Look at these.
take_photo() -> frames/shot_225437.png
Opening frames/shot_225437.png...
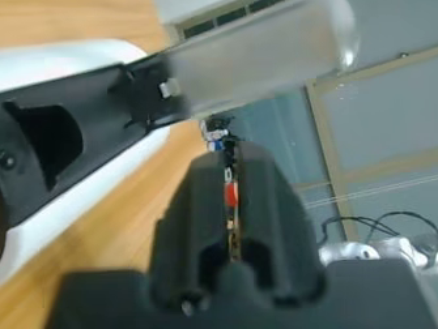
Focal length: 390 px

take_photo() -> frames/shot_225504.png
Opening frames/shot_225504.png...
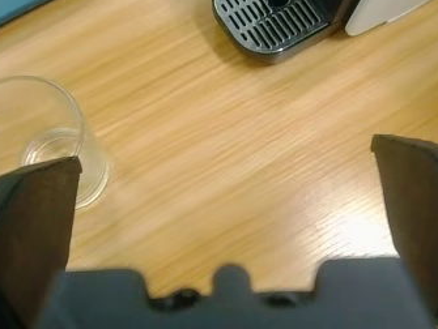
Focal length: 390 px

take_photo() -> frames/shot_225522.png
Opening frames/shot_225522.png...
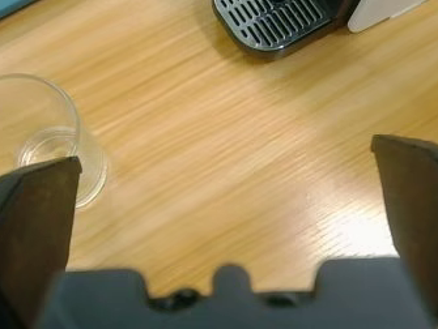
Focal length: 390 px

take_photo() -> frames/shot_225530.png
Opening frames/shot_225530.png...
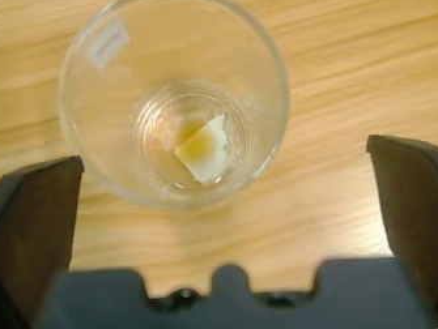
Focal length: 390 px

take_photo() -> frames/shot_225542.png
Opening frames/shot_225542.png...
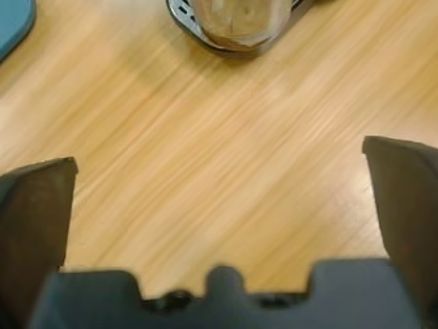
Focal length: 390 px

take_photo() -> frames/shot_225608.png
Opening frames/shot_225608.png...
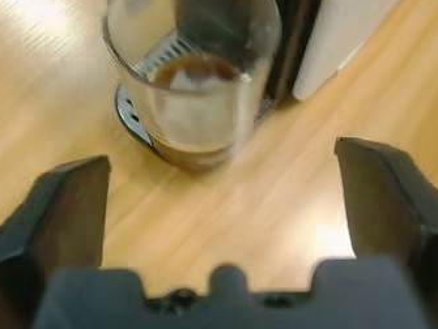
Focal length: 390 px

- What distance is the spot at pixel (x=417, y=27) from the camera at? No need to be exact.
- Looking through the camera, the spot at pixel (x=417, y=27) is about 0.3 m away.
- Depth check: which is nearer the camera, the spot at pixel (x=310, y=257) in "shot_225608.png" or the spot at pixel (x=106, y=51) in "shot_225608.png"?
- Depth-wise, of the spot at pixel (x=310, y=257) in "shot_225608.png" and the spot at pixel (x=106, y=51) in "shot_225608.png", the nearer is the spot at pixel (x=310, y=257) in "shot_225608.png".
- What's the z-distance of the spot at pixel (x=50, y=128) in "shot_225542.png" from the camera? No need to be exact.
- The camera depth at the spot at pixel (x=50, y=128) in "shot_225542.png" is 0.3 m.
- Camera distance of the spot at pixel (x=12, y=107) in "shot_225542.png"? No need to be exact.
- The spot at pixel (x=12, y=107) in "shot_225542.png" sits 0.3 m from the camera.
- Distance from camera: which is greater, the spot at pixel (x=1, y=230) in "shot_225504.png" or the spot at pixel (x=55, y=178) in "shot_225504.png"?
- Looking at the spot at pixel (x=1, y=230) in "shot_225504.png" and the spot at pixel (x=55, y=178) in "shot_225504.png", the one further back is the spot at pixel (x=55, y=178) in "shot_225504.png".
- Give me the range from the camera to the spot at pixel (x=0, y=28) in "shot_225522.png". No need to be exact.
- The distance from the camera to the spot at pixel (x=0, y=28) in "shot_225522.png" is 0.3 m.
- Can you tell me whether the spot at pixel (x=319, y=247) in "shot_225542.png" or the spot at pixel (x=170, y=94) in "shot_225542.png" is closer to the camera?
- Measured from the camera, the closer of the spot at pixel (x=319, y=247) in "shot_225542.png" and the spot at pixel (x=170, y=94) in "shot_225542.png" is the spot at pixel (x=319, y=247) in "shot_225542.png".
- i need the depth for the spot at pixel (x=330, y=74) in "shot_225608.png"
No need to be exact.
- The picture puts the spot at pixel (x=330, y=74) in "shot_225608.png" at a depth of 0.3 m.
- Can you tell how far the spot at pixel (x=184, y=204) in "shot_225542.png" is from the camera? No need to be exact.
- The spot at pixel (x=184, y=204) in "shot_225542.png" appears at a camera distance of 0.3 m.
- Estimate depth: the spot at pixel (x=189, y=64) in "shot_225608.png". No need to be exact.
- The spot at pixel (x=189, y=64) in "shot_225608.png" sits 0.2 m from the camera.
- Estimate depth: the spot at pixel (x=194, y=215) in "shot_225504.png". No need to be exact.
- The spot at pixel (x=194, y=215) in "shot_225504.png" appears at a camera distance of 0.3 m.
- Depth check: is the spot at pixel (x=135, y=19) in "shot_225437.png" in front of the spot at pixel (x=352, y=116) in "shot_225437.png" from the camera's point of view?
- Yes.
